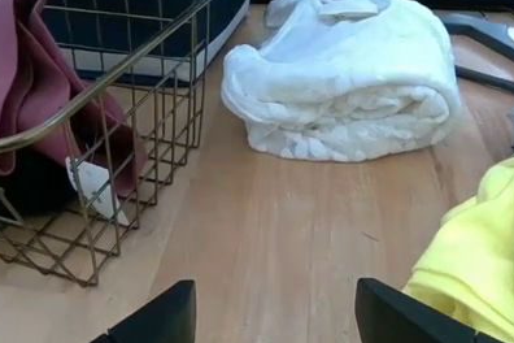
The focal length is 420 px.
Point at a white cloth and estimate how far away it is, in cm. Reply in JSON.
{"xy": [342, 73], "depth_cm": 29.1}
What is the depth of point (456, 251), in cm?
20.9
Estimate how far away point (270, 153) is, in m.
0.345
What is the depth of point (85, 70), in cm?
43.8
